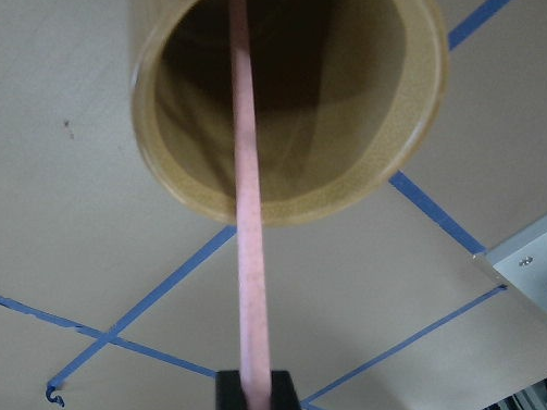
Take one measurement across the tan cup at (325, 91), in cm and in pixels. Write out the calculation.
True size ≈ 7.9 cm
Endpoints: (133, 91), (443, 91)
Size in pixels = 443 - 133 = 310 px
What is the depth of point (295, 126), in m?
0.181
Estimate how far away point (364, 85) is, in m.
0.159
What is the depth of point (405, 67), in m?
0.136
